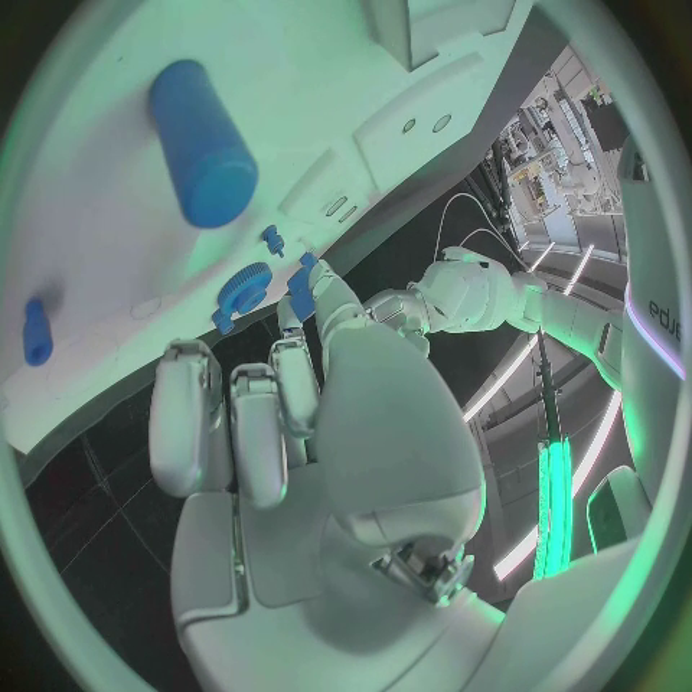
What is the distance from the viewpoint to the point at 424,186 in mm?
312

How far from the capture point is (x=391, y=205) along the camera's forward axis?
0.301 m

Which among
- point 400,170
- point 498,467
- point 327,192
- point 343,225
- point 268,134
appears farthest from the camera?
point 498,467

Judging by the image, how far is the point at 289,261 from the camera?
0.235 m

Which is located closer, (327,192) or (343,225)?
(327,192)

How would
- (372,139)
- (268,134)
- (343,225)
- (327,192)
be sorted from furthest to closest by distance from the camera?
(343,225) → (327,192) → (372,139) → (268,134)

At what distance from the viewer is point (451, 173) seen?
33.2 centimetres

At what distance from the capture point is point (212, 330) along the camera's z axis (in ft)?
0.762

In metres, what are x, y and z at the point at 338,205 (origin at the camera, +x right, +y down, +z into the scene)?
(-0.002, -0.107, 0.168)

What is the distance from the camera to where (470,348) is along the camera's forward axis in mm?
1162

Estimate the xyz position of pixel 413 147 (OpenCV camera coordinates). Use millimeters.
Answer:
(71, -153, 143)

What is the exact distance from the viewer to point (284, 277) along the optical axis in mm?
277

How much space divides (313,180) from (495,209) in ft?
2.493

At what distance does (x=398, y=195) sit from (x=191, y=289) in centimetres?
30.4

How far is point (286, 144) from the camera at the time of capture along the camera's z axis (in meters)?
0.080

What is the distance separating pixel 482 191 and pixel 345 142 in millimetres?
754

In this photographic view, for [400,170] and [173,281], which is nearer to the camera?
[173,281]

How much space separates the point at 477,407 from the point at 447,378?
53.57 inches

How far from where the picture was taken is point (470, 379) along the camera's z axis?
118.6cm

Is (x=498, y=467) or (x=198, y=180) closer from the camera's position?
(x=198, y=180)

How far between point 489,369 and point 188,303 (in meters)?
1.623

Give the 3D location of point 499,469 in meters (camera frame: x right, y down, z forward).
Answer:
(2.173, 1.352, 1.904)

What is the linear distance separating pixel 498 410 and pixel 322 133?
144.11 inches
